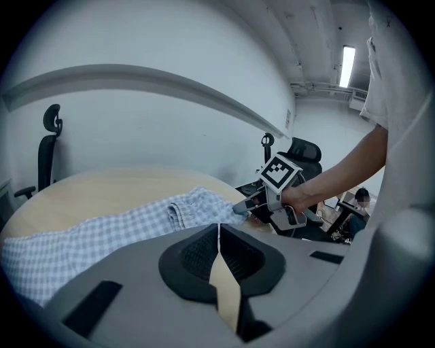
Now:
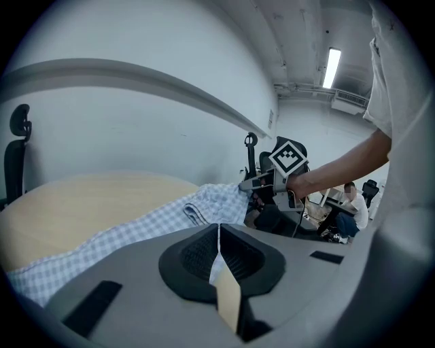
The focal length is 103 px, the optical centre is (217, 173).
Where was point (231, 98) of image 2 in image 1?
[248, 99]
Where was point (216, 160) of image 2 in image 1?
[233, 159]
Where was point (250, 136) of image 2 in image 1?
[267, 137]
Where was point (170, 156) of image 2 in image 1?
[192, 154]
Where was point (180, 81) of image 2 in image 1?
[201, 85]
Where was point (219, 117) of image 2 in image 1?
[237, 118]
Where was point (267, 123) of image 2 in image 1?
[284, 123]
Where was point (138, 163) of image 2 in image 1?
[163, 159]
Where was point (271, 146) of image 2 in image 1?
[287, 146]
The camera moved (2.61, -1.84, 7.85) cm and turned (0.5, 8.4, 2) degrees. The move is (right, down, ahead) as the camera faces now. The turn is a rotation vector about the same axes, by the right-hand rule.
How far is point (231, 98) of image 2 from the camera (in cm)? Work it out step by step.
Match in image 1: (248, 99)
Lens distortion: too large to triangulate
Depth ≈ 124.3 cm
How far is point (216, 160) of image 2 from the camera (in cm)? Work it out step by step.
Match in image 1: (233, 159)
Lens distortion: small
Without the rotation = (233, 159) rotated by (-0.5, -8.4, -2) degrees = (217, 160)
Parallax in x = 217 - 216 = 1 px, too small to triangulate
Depth ≈ 161.2 cm
